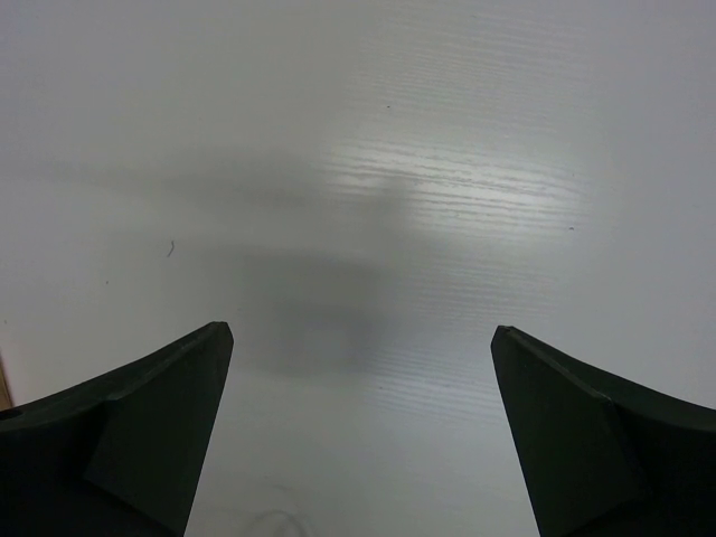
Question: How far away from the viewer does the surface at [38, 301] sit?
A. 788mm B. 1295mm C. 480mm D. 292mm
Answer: D.

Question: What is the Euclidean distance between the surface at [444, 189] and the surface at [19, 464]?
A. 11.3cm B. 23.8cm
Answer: B.

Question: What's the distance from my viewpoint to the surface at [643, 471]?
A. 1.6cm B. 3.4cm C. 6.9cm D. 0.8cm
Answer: C.

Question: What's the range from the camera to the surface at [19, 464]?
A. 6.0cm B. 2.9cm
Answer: A.

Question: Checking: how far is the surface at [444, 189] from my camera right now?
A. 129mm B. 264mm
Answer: B.

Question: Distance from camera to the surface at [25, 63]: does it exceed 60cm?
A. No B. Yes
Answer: A.

